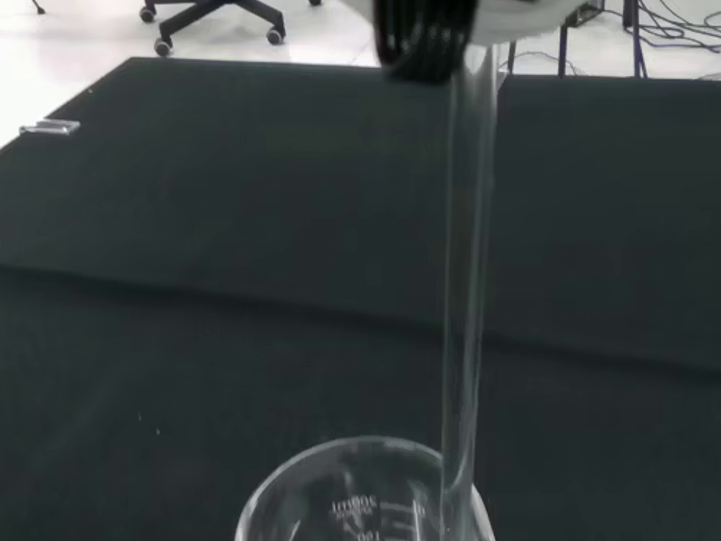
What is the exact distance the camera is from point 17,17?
11.081 feet

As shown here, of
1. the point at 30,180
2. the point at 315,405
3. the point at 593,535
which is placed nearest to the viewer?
the point at 593,535

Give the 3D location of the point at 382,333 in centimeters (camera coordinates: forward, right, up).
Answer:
(45.6, 1.1, -3.3)

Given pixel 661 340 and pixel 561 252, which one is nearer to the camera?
pixel 661 340

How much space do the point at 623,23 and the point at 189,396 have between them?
2.59 meters

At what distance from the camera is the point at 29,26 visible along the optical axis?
3.29 metres

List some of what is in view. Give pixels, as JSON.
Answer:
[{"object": "rod", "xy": [468, 287]}]

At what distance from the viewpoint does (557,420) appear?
39.2cm

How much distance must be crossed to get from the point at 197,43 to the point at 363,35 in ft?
1.81

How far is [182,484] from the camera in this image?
0.38 meters

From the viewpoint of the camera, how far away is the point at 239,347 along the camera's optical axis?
457 mm

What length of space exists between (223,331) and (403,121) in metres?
0.26

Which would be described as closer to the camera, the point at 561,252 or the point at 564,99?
the point at 561,252

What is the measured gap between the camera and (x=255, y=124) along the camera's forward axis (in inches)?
26.80

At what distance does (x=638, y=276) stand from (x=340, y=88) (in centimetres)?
33.5

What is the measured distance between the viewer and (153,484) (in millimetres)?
384

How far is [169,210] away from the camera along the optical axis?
0.58 m

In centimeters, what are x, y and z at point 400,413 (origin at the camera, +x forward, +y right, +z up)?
(40.6, 1.9, -6.7)
